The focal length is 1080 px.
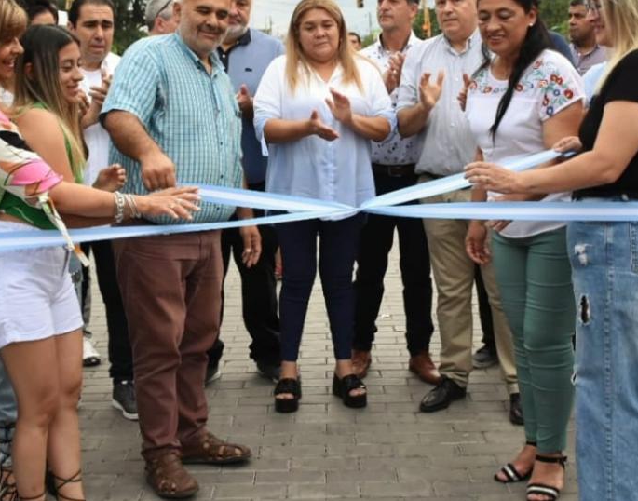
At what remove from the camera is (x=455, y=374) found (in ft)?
19.3

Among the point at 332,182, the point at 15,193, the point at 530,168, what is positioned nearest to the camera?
the point at 15,193

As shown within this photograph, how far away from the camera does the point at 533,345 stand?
4568 mm

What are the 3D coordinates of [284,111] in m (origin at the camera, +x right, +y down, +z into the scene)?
(-0.18, -0.75, 5.75)

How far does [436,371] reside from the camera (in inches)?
248

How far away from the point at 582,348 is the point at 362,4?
48790 millimetres

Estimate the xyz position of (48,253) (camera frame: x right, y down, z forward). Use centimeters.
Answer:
(-96, 1, 384)

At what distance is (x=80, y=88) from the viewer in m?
4.72

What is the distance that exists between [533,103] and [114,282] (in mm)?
2669

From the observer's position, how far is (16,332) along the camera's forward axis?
3.68 m

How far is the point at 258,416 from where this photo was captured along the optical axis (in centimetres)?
574

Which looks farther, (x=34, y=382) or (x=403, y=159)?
(x=403, y=159)

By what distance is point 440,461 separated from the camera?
4.99m

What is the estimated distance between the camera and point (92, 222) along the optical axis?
395 cm

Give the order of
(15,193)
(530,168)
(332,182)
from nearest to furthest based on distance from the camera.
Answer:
(15,193)
(530,168)
(332,182)

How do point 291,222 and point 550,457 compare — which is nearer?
point 550,457

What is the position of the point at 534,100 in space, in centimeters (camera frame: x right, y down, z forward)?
(94, -65, 467)

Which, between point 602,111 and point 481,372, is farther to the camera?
point 481,372

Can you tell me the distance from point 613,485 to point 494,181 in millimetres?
1147

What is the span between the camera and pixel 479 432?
17.7ft

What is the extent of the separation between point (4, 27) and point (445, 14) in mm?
2900

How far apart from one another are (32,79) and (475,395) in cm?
318

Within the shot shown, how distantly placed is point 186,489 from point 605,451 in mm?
1751
